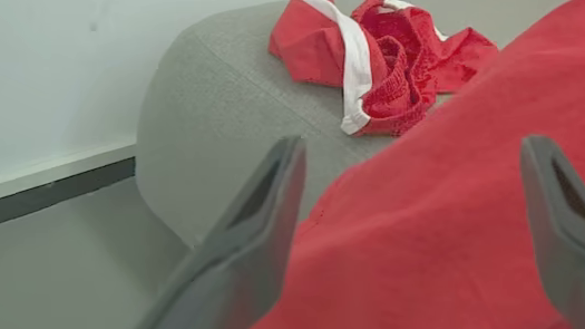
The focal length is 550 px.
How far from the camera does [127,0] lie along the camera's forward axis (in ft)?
2.289

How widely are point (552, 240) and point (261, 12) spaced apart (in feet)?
1.930

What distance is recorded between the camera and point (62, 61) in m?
0.691

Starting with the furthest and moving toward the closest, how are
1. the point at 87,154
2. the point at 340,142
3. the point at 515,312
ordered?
the point at 87,154 → the point at 340,142 → the point at 515,312

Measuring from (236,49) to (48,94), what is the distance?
26.2 centimetres

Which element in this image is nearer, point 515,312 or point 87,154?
point 515,312

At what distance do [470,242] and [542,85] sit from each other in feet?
0.197

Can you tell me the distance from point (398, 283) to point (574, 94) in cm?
8.4

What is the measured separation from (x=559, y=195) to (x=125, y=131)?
2.532ft

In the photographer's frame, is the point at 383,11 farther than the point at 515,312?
Yes

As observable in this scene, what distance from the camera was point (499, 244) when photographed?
15.3 cm

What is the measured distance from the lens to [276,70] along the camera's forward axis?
55.1 cm

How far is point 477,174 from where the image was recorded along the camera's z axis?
0.166 m

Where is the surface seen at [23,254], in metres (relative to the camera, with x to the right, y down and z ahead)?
(-0.317, 0.108, 0.727)

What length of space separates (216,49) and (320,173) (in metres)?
0.193

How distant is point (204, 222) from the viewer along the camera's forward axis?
0.604m

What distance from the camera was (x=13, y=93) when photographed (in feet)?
2.215

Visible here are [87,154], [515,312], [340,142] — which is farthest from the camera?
[87,154]

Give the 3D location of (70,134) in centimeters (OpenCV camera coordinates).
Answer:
(-27.7, -4.0, 75.6)

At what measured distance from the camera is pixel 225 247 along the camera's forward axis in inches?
3.45

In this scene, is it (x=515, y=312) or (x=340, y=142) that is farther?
(x=340, y=142)

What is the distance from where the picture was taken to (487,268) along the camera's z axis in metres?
0.154

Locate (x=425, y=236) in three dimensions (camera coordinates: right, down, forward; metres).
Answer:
(0.041, 0.023, 0.163)
